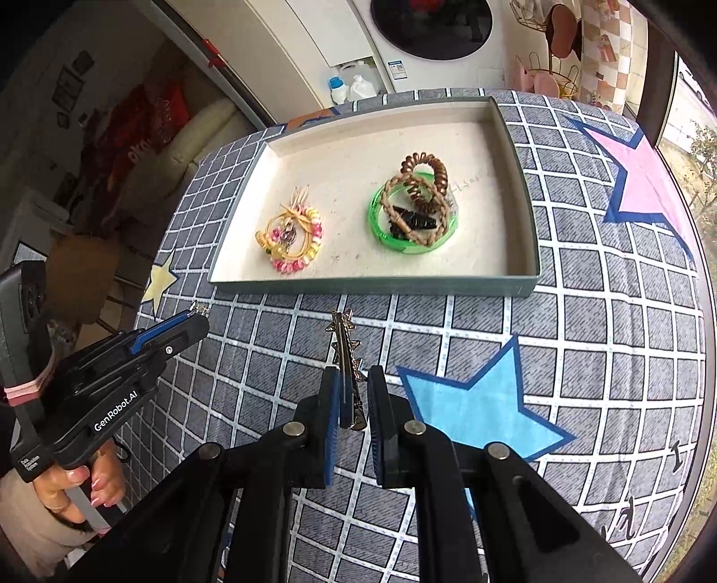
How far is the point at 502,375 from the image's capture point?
0.163 meters

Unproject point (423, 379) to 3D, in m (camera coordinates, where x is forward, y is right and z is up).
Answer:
(0.184, 0.051, -0.051)

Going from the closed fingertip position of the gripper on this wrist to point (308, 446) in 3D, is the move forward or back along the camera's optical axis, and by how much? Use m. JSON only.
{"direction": "back", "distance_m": 0.059}

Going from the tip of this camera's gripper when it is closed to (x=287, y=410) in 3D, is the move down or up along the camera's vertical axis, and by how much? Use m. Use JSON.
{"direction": "down", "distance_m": 0.051}

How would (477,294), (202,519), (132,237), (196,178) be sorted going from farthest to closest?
(132,237)
(196,178)
(477,294)
(202,519)

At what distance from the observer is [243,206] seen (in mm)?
297

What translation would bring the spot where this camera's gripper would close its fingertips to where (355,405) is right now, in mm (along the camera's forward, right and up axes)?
(-10, 1, -8)

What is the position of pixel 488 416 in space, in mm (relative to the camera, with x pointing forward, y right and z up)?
(158, 92, -74)

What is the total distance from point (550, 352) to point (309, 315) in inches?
7.64

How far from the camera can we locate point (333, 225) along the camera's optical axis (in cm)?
25.4

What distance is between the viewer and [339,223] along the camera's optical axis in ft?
0.826

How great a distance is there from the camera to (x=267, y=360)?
0.240 meters

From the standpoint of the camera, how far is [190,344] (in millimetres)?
166

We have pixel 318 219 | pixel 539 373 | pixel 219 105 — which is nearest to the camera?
pixel 539 373

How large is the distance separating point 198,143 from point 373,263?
1.135 meters

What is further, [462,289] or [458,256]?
[458,256]

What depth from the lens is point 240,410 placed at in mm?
237

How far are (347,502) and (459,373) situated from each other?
129 millimetres

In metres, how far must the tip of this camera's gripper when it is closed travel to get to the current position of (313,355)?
0.100

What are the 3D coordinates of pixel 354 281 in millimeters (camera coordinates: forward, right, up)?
(193, 3, 17)

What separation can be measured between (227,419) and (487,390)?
0.770 feet

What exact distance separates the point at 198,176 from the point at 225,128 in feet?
2.753

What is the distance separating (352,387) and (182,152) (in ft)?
3.899

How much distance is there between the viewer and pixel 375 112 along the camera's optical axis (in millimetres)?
255

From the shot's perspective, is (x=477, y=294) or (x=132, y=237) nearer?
(x=477, y=294)

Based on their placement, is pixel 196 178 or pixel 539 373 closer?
pixel 539 373

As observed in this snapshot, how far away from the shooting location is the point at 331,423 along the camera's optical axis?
80 millimetres
